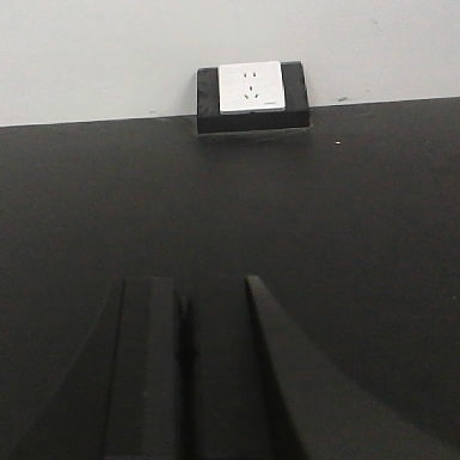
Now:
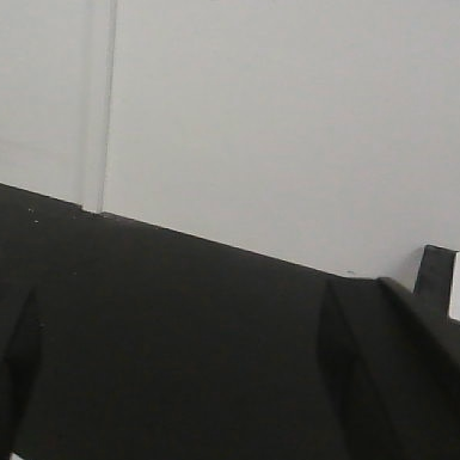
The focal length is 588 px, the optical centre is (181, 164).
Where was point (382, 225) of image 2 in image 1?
[162, 64]
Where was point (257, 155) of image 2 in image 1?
[47, 36]
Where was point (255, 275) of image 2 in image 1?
[74, 135]
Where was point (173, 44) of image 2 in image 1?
out of view
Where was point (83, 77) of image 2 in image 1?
out of view
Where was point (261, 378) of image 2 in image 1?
[85, 188]
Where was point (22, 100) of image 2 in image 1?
out of view
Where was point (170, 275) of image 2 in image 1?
out of view
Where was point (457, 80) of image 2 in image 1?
out of view
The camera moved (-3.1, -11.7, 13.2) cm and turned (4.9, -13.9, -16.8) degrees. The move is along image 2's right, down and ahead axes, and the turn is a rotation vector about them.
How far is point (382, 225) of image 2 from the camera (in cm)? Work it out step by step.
Same point in image 1: (162, 64)
Lens distortion: small
Corrected for the turn = (162, 64) rotated by (-4.9, 13.9, 16.8) degrees = (327, 133)
Disparity in y = 133 - 225 = -92 px
Pixels from centre = 133 - 164 = -31 px
Depth = (focal length * move down - pixels from centre * move ahead) / disparity = (588 * (-11.7) - (-31) * 13.2) / (-92) = (-6879.6 - (-409.2)) / (-92) = -6470.4 / (-92) = 70.3 cm
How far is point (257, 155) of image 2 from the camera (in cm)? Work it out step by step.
Same point in image 1: (47, 36)
Lens distortion: small
Corrected for the turn = (47, 36) rotated by (-4.9, 13.9, 16.8) degrees = (225, 78)
Disparity in y = 78 - 155 = -77 px
Pixels from centre = 78 - 164 = -86 px
Depth = (focal length * move down - pixels from centre * move ahead) / disparity = (588 * (-11.7) - (-86) * 13.2) / (-77) = (-6879.6 - (-1135.2)) / (-77) = -5744.4 / (-77) = 74.6 cm
